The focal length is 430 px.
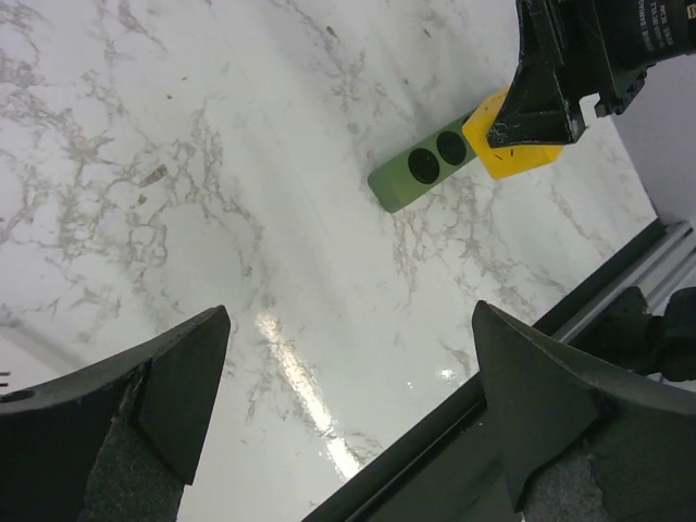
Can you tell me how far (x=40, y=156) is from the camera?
304mm

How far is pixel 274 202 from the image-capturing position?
0.376 meters

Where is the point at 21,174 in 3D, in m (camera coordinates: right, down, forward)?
(-0.235, -0.062, 0.297)

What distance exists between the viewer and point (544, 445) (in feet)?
0.307

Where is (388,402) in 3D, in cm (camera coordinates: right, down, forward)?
(3.1, 12.9, 39.1)

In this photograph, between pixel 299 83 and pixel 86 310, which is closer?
pixel 86 310

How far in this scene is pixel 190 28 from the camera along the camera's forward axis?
371 millimetres

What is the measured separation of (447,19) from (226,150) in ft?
1.106

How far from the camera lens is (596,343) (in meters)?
0.515

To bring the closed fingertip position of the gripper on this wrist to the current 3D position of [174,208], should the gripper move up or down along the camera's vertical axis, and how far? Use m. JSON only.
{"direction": "up", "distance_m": 0.062}

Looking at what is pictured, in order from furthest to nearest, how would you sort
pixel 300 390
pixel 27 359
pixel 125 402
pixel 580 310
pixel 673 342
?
pixel 580 310 → pixel 673 342 → pixel 300 390 → pixel 27 359 → pixel 125 402

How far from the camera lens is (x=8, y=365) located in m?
0.248

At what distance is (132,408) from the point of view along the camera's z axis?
8.6 centimetres

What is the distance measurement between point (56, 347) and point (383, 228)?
0.928ft

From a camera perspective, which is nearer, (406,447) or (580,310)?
(406,447)

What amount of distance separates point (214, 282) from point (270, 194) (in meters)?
0.092

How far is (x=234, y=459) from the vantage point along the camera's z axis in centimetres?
32.5

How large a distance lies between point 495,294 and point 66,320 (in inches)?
15.67

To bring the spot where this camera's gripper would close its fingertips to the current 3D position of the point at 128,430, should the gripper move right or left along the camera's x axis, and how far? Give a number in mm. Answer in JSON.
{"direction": "left", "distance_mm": 44}

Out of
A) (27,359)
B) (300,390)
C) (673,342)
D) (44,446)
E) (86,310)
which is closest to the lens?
(44,446)

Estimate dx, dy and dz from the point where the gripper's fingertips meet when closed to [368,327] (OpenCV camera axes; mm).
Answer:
(14, 42, 246)

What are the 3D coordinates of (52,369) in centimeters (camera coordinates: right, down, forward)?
(-18.4, 6.5, 25.8)

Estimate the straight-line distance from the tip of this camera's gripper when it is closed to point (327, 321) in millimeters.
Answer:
233

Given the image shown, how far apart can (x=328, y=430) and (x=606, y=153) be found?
0.551 metres

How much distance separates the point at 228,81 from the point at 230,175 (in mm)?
89

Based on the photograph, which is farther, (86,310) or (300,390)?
(300,390)

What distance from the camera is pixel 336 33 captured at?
439 millimetres
